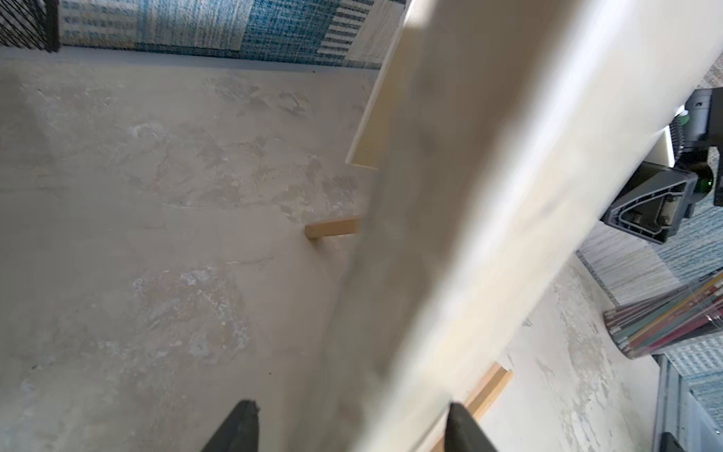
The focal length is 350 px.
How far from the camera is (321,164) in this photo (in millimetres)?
436

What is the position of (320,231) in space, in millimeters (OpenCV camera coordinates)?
(-44, 5, 366)

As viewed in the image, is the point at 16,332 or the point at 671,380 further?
the point at 671,380

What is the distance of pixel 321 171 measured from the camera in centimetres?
43.0

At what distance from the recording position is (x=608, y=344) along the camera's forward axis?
1.993 feet

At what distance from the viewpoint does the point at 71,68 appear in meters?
0.316

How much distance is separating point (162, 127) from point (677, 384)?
931 mm

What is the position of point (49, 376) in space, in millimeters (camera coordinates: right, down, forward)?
(-187, 84, 208)

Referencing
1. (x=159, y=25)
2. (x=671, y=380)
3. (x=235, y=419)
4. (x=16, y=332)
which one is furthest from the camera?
(x=671, y=380)

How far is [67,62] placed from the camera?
316mm

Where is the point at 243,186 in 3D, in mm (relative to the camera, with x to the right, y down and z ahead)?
(-121, -38, 355)

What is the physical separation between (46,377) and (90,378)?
0.022 metres

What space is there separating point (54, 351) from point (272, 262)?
161 millimetres

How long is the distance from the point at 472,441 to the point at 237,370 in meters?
0.229

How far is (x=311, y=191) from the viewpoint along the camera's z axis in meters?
0.403

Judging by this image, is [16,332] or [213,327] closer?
[16,332]

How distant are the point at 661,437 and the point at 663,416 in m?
0.047

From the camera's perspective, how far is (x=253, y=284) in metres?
0.307

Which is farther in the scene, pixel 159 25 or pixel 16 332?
pixel 159 25

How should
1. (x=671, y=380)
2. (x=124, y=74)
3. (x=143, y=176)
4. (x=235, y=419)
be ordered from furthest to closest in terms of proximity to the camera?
(x=671, y=380)
(x=124, y=74)
(x=143, y=176)
(x=235, y=419)

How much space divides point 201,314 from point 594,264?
0.790 metres

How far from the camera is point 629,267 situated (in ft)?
2.364

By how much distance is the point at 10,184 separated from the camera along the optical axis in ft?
0.804
